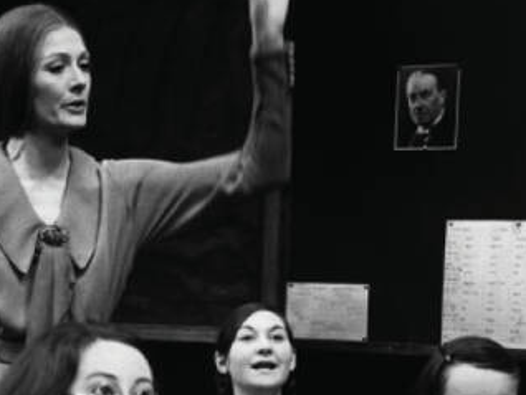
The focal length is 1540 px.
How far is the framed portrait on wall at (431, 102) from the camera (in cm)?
296.3
